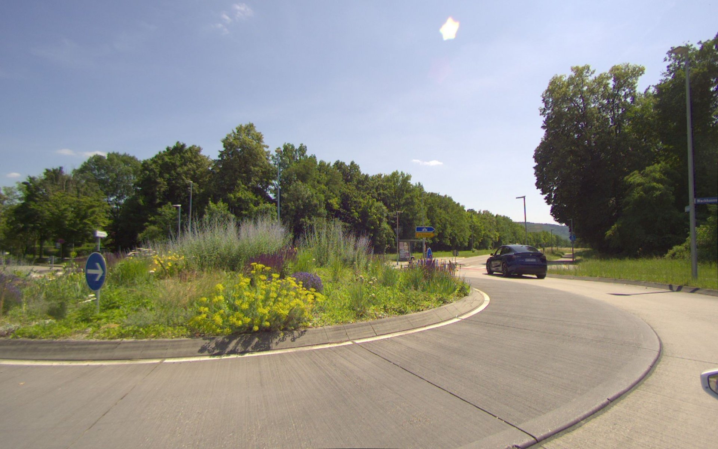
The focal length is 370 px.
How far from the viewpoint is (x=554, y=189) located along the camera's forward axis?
4299 cm

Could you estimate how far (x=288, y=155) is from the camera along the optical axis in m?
55.4

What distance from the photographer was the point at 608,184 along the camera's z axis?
42.4 meters

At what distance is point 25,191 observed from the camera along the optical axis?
4896 centimetres

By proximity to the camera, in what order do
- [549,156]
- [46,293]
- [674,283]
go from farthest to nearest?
[549,156] > [674,283] > [46,293]

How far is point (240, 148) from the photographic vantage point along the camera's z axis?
165 feet

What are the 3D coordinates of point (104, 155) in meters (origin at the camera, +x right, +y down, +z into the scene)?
(-41.29, -11.12, 59.18)

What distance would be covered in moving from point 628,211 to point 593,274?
23.1 m

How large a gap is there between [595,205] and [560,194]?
12.8 ft

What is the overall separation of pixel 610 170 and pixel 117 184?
69.3m

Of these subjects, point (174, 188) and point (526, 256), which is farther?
point (174, 188)

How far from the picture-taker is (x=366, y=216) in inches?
2206

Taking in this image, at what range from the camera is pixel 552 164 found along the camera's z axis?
41.8 m

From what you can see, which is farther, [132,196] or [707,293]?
[132,196]

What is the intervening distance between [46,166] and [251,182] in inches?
1139

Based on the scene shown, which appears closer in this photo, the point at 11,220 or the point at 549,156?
the point at 549,156

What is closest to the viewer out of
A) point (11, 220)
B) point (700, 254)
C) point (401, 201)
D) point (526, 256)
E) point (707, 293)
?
point (707, 293)

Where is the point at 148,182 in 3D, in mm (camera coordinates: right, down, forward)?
(-30351, -6072, 52476)

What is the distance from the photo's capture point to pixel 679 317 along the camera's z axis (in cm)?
712

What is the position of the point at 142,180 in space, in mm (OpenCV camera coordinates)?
(-31458, -6366, 52856)

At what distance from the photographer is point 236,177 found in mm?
47348

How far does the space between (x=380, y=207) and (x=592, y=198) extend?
2834 cm

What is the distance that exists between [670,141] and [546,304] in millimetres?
42048
